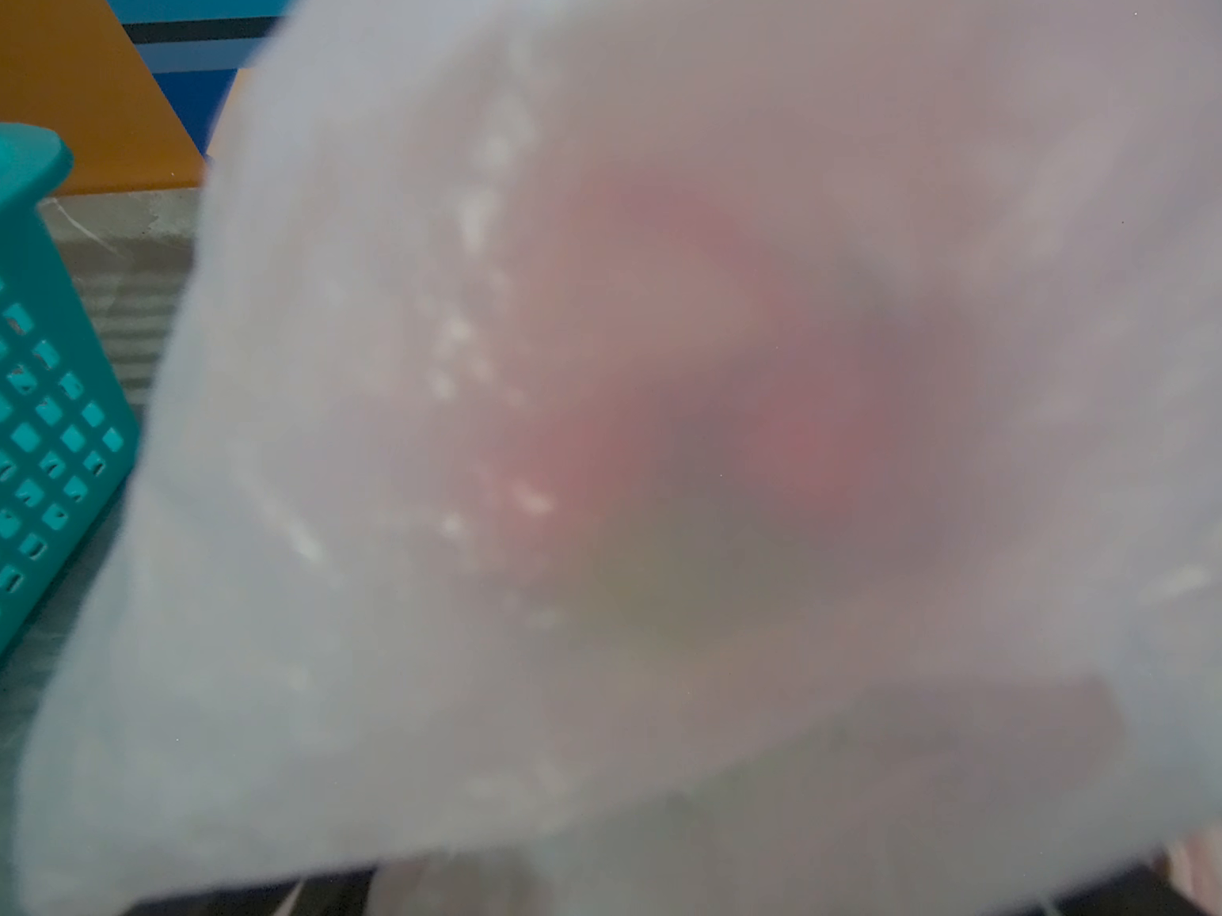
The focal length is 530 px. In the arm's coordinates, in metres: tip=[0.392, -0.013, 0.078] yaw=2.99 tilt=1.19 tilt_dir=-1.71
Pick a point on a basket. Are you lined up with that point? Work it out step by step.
Basket: pixel (51, 412)
Going straight down, the gripper lands at: (674, 806)
Offset right in the picture ≈ -0.228 m
Offset up in the picture ≈ 0.106 m
Picture right, in the arm's axes = (cos(yaw), sin(yaw)) = (cos(2.99), sin(2.99)) = (-0.989, 0.151)
Picture up, in the arm's axes = (-sin(yaw), cos(yaw)) = (-0.151, -0.989)
Move = offset right · picture right + offset up · picture up = -0.228 · (-0.989, 0.151) + 0.106 · (-0.151, -0.989) = (0.209, -0.139) m
Target = tip + move = (0.392, -0.013) + (0.209, -0.139) = (0.601, -0.152) m
Distance to move = √(0.209² + (-0.139)²) = 0.251 m
Lined up (within 0.02 m)? 0.251 ≥ 0.02, so no
